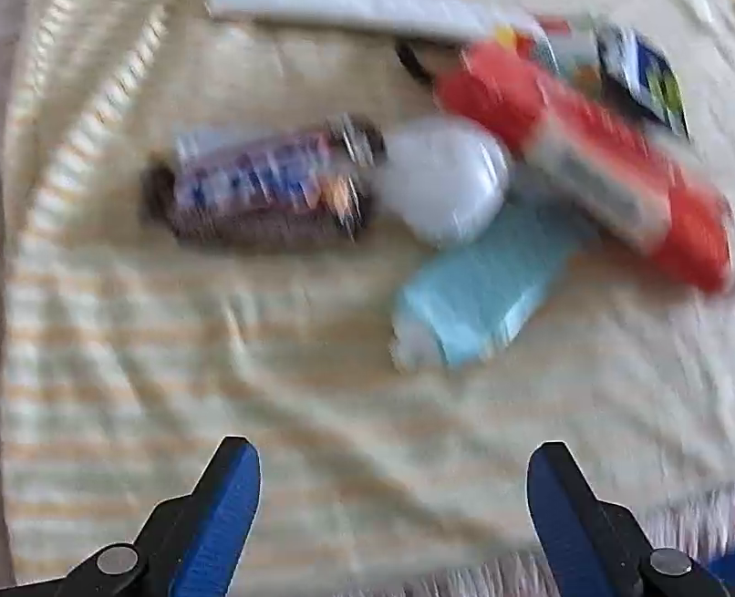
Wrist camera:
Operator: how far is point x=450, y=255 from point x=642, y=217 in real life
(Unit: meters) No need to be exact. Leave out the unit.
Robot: 0.07
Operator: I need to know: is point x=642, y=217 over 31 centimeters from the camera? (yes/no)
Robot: no
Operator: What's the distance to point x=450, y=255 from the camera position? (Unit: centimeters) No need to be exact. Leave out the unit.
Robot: 20
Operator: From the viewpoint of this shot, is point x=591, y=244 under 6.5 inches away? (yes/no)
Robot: no
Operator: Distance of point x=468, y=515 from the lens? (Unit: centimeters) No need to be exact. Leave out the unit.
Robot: 17
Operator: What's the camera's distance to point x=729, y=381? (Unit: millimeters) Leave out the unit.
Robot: 216
